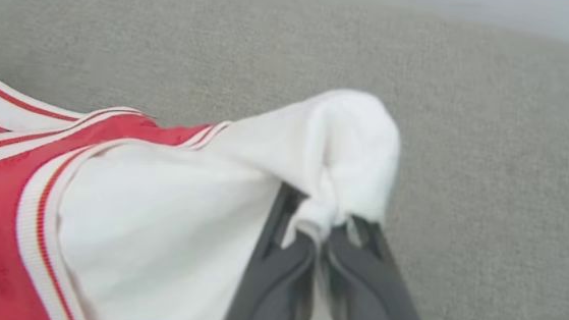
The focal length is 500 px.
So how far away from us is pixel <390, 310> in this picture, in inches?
2.8 inches, roughly.
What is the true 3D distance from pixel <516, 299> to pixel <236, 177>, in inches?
Just about 8.5 inches.
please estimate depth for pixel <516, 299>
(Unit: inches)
That's 10.2 inches.
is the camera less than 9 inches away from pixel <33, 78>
No.
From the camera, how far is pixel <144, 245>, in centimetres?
Around 12.5 centimetres.
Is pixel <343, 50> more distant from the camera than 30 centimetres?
Yes.
